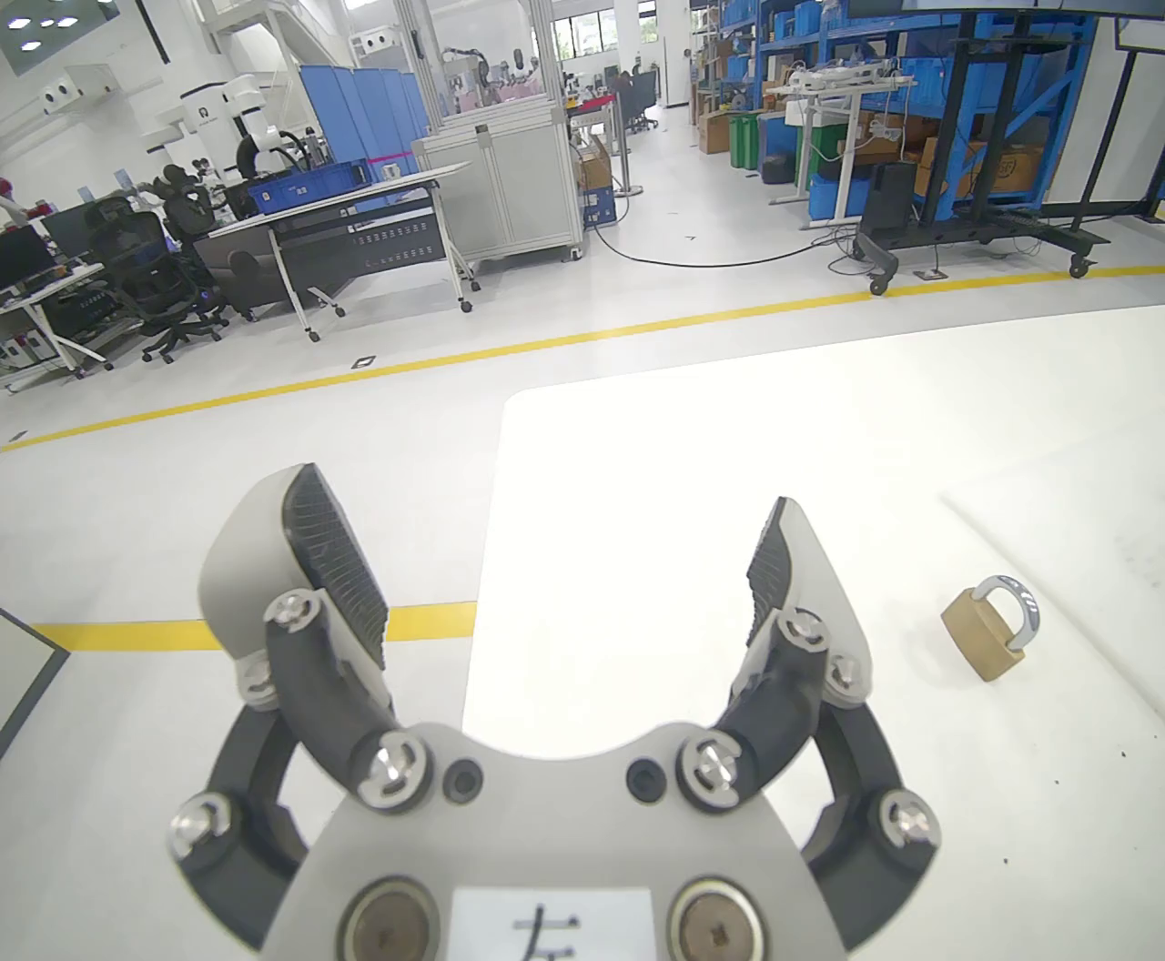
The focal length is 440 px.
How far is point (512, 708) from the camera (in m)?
0.277
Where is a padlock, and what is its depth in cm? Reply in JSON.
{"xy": [988, 632], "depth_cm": 23.4}
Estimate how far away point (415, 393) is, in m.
2.091
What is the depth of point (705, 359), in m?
1.811
